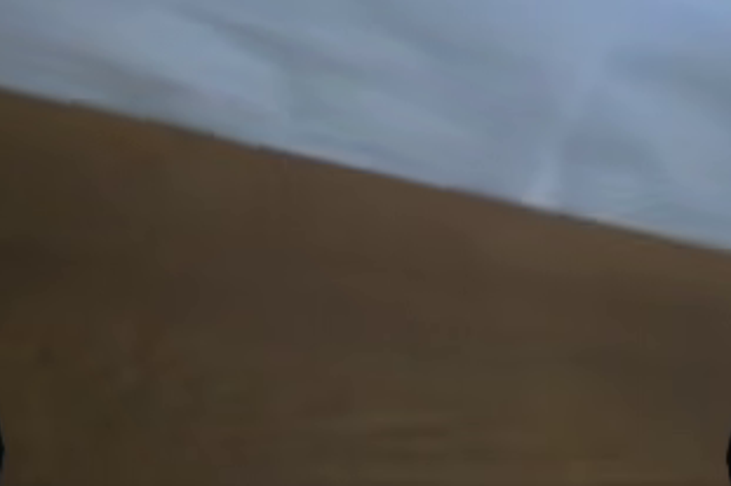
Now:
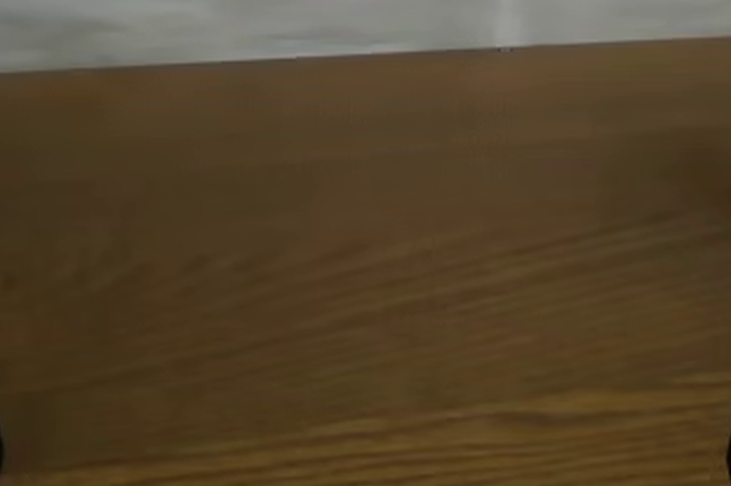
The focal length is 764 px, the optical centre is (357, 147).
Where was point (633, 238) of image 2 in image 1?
[584, 468]
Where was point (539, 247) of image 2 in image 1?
[500, 454]
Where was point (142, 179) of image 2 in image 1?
[178, 271]
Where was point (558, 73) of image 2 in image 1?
[572, 255]
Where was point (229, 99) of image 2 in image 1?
[273, 198]
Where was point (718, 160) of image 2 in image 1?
[684, 401]
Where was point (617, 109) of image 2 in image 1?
[612, 313]
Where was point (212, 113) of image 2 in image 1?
[255, 211]
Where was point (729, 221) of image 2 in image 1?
[673, 475]
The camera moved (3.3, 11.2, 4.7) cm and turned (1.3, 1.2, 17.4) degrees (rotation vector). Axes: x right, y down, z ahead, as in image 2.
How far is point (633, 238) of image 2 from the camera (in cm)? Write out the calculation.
Same point in image 1: (584, 468)
Lens distortion: small
Corrected for the turn = (584, 468) rotated by (-1.3, -1.2, -17.4) degrees = (657, 405)
Parallax in y = 405 - 238 = 167 px
Pixels from centre = 405 - 147 = 258 px
Depth = (focal length * move down - pixels from centre * move ahead) / parallax = (764 * 11.2 - 258 * 4.7) / 167 = (8556.8 - 1212.6) / 167 = 7344.2 / 167 = 44.0 cm
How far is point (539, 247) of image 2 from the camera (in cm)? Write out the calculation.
Same point in image 1: (500, 454)
Lens distortion: small
Corrected for the turn = (500, 454) rotated by (-1.3, -1.2, -17.4) degrees = (573, 418)
Parallax in y = 418 - 247 = 171 px
Pixels from centre = 418 - 147 = 271 px
Depth = (focal length * move down - pixels from centre * move ahead) / parallax = (764 * 11.2 - 271 * 4.7) / 171 = (8556.8 - 1273.7) / 171 = 7283.1 / 171 = 42.6 cm
